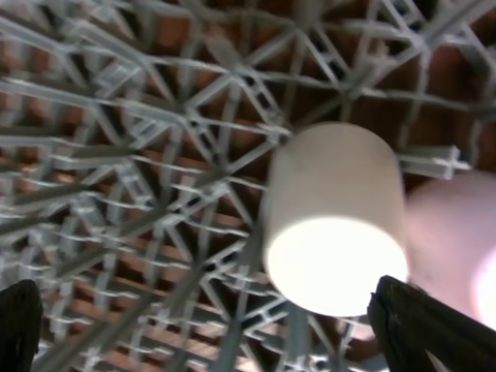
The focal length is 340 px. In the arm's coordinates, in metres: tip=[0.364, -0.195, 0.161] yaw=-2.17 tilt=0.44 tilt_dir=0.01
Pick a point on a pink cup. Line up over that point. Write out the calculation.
Pink cup: at (483, 248)
Spot straight below the gripper: (257, 217)
Offset right in the picture: about 0.103 m
Offset up in the picture: about 0.005 m (as if seen from straight overhead; perspective puts the point's pixel below the landing spot)
Picture right, in the arm's axes = (cos(yaw), sin(yaw)) = (cos(-2.17), sin(-2.17)) = (-0.564, -0.826)
Picture up, in the arm's axes = (-sin(yaw), cos(yaw)) = (0.826, -0.564)
Move = offset right * picture right + offset up * picture up = 0.103 * (-0.564, -0.826) + 0.005 * (0.826, -0.564) = (-0.054, -0.088) m
New position = tip + move = (0.364, -0.195) + (-0.054, -0.088) = (0.310, -0.283) m
Length of the move = sqrt((-0.054)^2 + (-0.088)^2) = 0.103 m
Already lined up (within 0.02 m)? 0.103 >= 0.02, so no
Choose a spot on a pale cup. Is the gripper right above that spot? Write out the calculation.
Pale cup: at (335, 216)
Spot straight below the gripper: (257, 217)
Offset right in the picture: about 0.042 m
Offset up in the picture: about 0.018 m
Picture right, in the arm's axes = (cos(yaw), sin(yaw)) = (cos(-2.17), sin(-2.17)) = (-0.564, -0.826)
Picture up, in the arm's axes = (-sin(yaw), cos(yaw)) = (0.826, -0.564)
Move = offset right * picture right + offset up * picture up = 0.042 * (-0.564, -0.826) + 0.018 * (0.826, -0.564) = (-0.009, -0.045) m
New position = tip + move = (0.364, -0.195) + (-0.009, -0.045) = (0.355, -0.240) m
Length of the move = sqrt((-0.009)^2 + (-0.045)^2) = 0.046 m
Lined up (within 0.02 m)? 0.046 >= 0.02, so no
